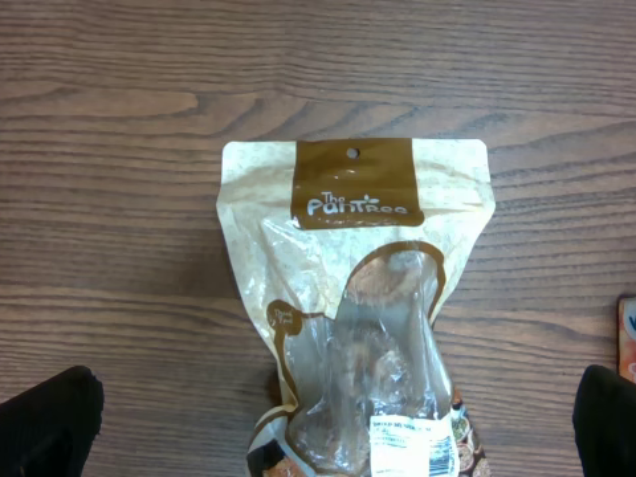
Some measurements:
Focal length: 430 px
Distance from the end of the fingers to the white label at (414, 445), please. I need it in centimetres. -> 16.2 centimeters
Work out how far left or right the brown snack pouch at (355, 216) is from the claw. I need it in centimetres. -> Right by 1.5 centimeters
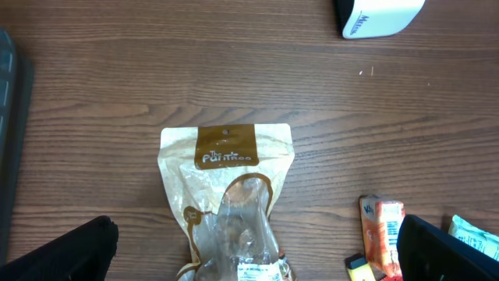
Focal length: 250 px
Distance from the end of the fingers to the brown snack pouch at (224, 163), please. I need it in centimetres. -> 18.1 centimeters
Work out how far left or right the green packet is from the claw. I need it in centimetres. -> Right by 26.3 centimeters
